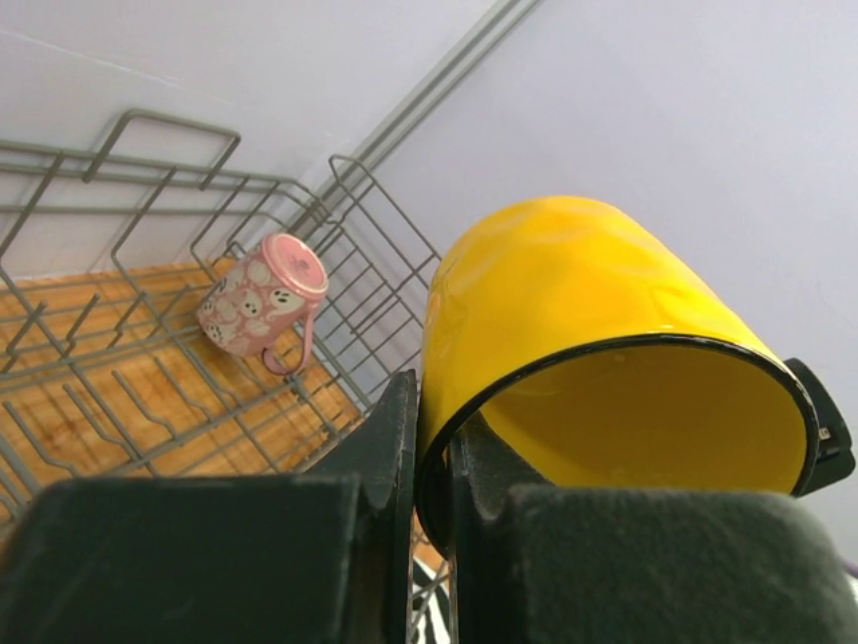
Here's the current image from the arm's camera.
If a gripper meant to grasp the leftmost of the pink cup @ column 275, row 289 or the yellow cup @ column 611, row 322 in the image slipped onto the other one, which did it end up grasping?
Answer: the yellow cup
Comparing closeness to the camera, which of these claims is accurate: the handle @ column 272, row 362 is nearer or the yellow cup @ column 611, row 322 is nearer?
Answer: the yellow cup is nearer
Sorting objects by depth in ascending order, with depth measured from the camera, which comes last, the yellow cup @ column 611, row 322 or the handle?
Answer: the handle
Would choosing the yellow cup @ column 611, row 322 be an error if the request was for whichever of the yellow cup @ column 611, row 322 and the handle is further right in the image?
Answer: no
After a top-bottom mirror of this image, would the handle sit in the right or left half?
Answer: left
